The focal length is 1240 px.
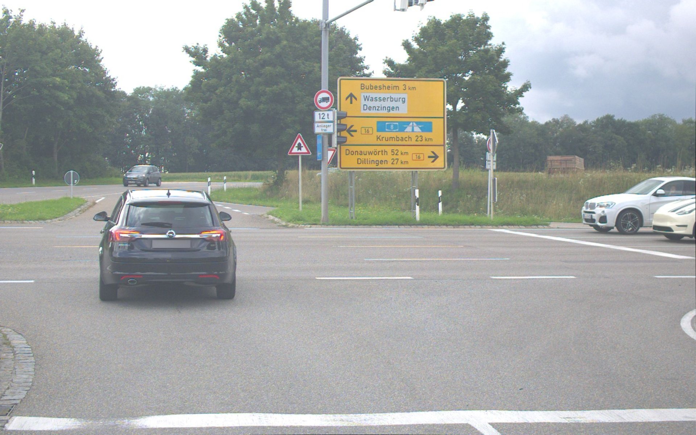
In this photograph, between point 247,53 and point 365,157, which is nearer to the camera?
point 365,157

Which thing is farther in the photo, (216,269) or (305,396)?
(216,269)

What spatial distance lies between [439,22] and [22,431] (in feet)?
166

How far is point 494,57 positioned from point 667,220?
76.8 feet

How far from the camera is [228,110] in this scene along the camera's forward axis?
2631 inches

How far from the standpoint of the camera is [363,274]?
21199mm

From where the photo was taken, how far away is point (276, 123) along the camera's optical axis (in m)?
66.6

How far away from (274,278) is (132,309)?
182 inches

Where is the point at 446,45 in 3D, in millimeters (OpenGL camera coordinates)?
(4404, 7312, -54511)

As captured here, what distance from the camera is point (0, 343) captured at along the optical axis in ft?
38.2

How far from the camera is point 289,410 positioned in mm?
8981

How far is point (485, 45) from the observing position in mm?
54666

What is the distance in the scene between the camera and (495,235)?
32859mm

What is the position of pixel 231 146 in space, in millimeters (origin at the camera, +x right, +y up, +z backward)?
(-6250, 3604, -67714)

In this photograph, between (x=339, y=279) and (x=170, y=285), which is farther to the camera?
(x=339, y=279)

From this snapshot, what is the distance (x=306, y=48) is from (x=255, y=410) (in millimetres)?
60557

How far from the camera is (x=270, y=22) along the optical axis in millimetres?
68229

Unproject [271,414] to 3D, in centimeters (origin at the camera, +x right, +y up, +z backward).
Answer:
(-53, -142, -883)

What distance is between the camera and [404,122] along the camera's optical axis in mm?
38003

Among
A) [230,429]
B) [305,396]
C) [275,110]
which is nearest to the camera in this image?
[230,429]

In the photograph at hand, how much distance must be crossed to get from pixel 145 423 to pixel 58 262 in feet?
47.0

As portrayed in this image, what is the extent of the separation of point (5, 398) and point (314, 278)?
36.0ft

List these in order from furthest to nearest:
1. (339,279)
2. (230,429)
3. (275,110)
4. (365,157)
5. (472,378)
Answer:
(275,110) > (365,157) > (339,279) > (472,378) > (230,429)
